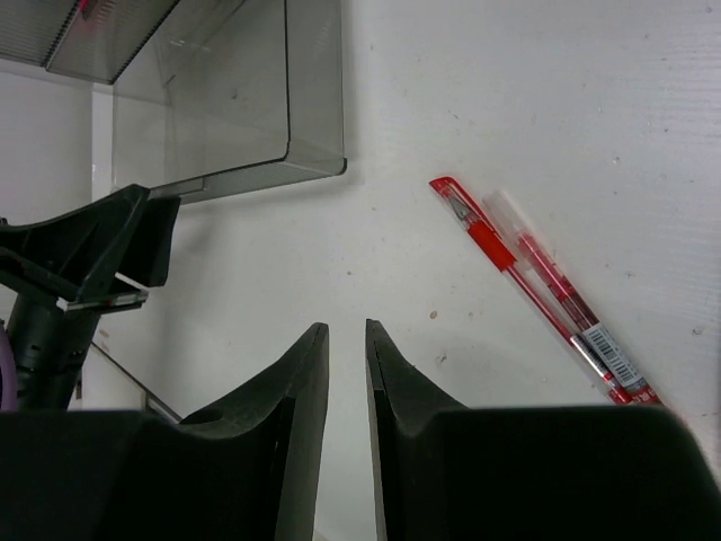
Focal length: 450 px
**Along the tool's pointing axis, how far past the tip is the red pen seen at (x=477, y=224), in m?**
0.092m

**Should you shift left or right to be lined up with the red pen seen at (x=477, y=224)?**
right

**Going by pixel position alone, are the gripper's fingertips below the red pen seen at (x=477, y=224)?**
yes

